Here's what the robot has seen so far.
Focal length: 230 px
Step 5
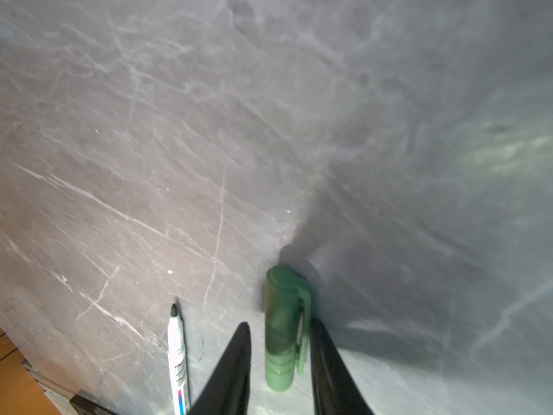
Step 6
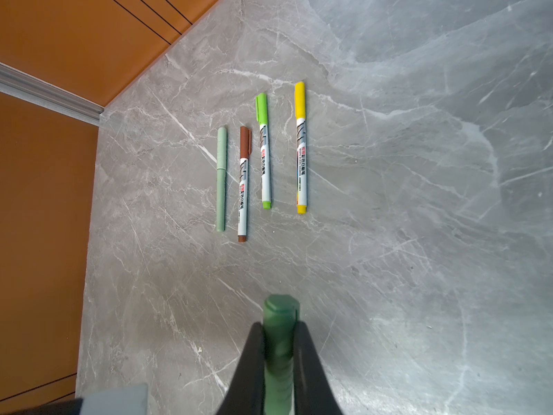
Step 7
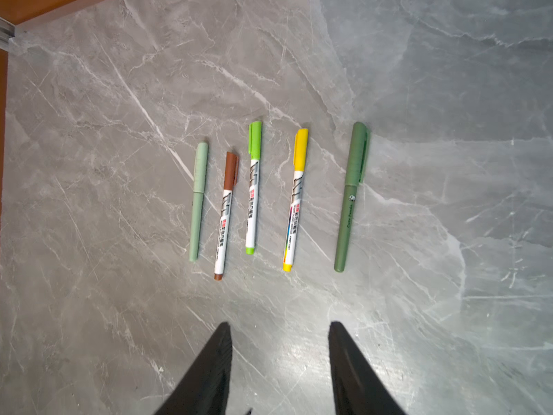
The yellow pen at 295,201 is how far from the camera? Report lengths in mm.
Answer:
247
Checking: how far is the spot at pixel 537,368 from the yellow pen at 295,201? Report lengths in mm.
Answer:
235
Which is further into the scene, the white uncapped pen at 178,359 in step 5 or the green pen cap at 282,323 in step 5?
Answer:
white uncapped pen
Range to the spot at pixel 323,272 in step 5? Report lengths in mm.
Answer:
84
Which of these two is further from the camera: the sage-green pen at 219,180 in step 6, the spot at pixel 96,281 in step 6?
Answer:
spot at pixel 96,281 in step 6
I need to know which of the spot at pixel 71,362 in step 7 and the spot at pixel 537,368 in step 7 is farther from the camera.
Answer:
spot at pixel 71,362 in step 7
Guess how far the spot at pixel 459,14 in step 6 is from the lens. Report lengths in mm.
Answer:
194
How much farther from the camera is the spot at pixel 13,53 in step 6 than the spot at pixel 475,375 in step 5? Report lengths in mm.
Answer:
422
